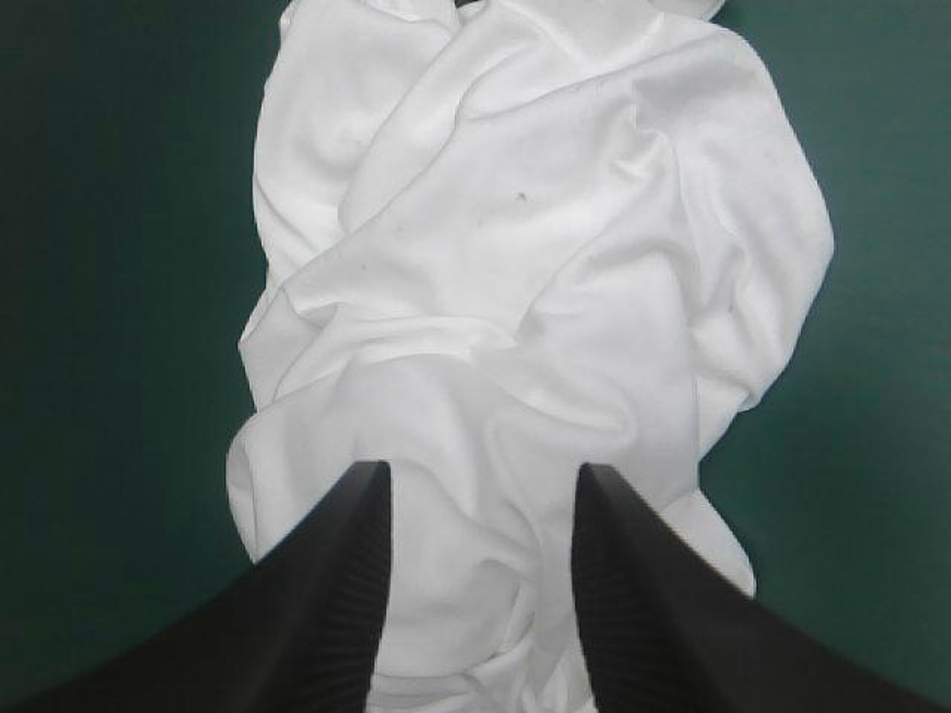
The three-part move needed to put the fingertips on the fabric at (543, 222) is 0.9 inches to the right, 0.6 inches up and 5.8 inches forward.
